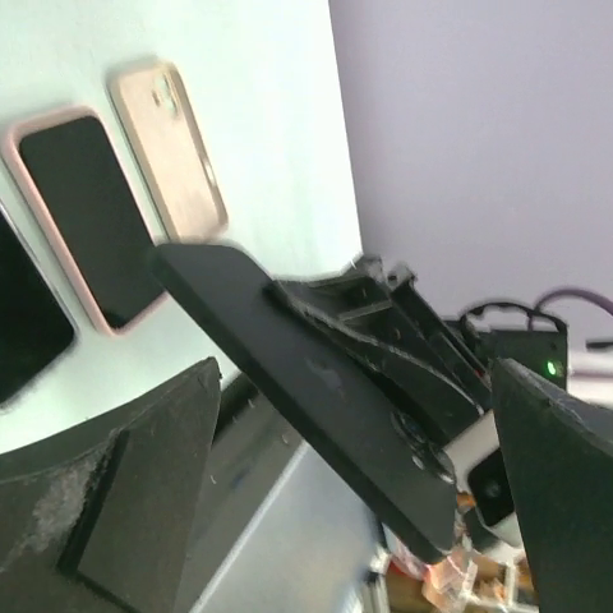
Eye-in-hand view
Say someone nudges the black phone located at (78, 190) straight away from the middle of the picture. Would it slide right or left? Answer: Left.
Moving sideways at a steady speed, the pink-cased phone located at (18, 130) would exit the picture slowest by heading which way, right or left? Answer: Right.
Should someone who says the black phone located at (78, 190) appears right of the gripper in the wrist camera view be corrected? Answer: Yes.
